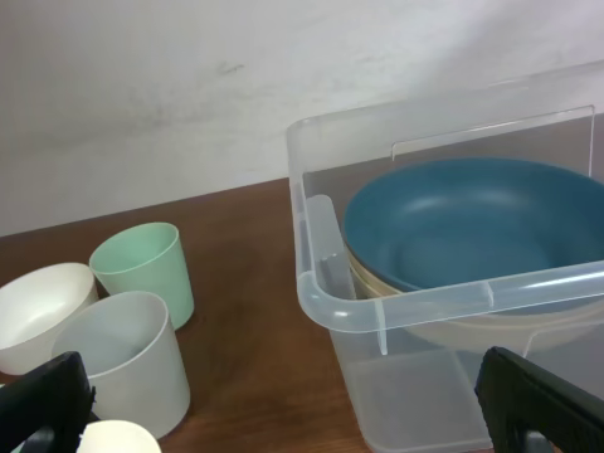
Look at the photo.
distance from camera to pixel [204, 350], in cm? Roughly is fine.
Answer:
34
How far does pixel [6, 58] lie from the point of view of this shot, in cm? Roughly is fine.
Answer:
51
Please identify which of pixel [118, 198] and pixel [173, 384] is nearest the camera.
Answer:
pixel [173, 384]
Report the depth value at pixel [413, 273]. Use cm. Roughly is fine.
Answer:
34
